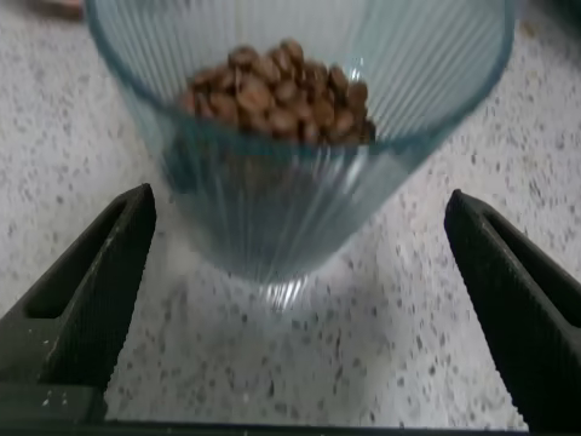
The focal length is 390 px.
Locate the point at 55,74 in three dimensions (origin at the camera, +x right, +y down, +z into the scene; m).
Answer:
(-0.118, -0.072, 0.187)

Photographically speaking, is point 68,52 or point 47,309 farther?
point 68,52

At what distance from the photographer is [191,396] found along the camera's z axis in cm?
13.7

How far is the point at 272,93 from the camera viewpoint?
0.148 m

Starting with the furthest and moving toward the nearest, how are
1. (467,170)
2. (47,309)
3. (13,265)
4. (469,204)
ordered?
(467,170)
(13,265)
(469,204)
(47,309)

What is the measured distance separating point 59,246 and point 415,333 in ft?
0.480

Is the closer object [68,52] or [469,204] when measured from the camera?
[469,204]

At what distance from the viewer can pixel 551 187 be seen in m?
0.191

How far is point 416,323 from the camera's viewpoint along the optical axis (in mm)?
158

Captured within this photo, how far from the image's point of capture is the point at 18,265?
0.484 feet

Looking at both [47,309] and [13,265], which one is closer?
[47,309]

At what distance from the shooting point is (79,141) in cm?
17.4

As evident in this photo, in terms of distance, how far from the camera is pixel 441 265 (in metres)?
0.169

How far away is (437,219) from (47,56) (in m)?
0.208

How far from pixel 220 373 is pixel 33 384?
0.289 feet

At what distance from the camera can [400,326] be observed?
15.6 centimetres

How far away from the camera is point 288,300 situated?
155 mm

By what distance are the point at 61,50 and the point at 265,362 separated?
185 millimetres

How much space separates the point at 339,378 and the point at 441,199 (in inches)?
3.60

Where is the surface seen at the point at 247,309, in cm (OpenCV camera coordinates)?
(-1.7, 3.5, 15.1)

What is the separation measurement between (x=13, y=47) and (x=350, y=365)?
8.78 inches

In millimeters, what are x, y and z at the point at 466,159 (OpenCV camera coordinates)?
(83, -28, 191)

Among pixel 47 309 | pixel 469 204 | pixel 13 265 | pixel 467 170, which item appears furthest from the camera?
pixel 467 170
